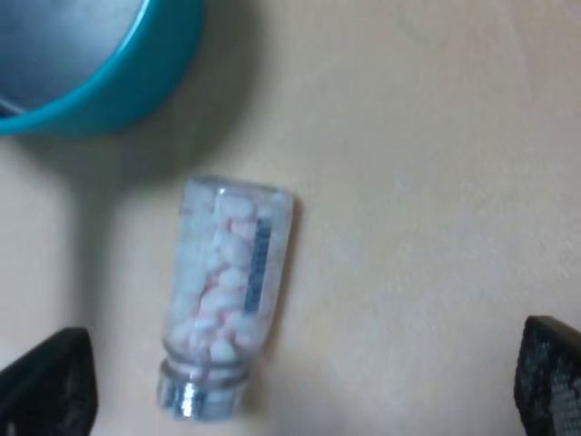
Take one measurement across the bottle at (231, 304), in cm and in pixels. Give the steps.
True size ~ 3.6 cm
Edge pixels: (172, 293), (273, 312)
Size in pixels = sqrt((273 - 172)**2 + (312 - 293)**2) = 103 px
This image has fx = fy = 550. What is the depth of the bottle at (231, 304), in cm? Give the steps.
Depth = focal length * true size / size in pixels = 550 * 3.6 / 103 = 19.2 cm
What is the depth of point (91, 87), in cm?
14.1
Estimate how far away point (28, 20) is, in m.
0.201
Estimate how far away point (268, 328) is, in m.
0.199
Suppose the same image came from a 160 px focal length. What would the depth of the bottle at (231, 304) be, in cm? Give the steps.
Depth = focal length * true size / size in pixels = 160 * 3.6 / 103 = 5.6 cm
